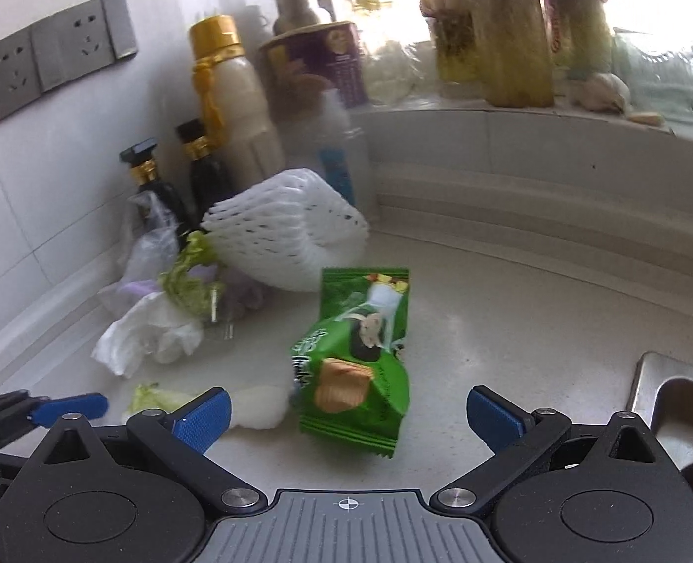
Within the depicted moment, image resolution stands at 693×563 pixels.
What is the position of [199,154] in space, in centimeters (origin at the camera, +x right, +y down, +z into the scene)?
(-13.9, -12.2, 31.6)

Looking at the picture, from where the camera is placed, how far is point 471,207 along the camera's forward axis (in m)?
0.280

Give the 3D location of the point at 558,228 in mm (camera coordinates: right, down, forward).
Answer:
(153, -41, 235)

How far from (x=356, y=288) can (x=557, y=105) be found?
212 millimetres

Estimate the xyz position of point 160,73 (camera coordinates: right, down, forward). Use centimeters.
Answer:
(-19.9, -22.8, 31.5)

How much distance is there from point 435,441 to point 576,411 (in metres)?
0.073

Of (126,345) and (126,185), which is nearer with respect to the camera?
(126,345)

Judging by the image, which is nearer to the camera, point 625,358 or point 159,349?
point 625,358

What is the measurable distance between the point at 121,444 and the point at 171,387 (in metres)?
0.170

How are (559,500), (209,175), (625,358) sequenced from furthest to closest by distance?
(209,175) → (625,358) → (559,500)

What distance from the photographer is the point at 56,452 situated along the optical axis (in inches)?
2.33

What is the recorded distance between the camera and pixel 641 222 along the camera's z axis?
0.186 metres

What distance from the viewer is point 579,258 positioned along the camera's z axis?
0.230 m

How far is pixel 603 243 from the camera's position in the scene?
21.3cm

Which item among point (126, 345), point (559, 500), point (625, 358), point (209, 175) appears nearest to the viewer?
point (559, 500)

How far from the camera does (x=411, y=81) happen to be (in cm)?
32.3

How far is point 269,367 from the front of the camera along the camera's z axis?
8.79 inches

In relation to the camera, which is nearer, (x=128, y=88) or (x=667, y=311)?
(x=667, y=311)

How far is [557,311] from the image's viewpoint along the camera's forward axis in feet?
0.680

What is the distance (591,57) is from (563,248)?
0.511ft

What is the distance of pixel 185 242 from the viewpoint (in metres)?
0.299

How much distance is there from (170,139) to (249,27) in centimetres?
17.4

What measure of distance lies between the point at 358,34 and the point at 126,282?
0.326m
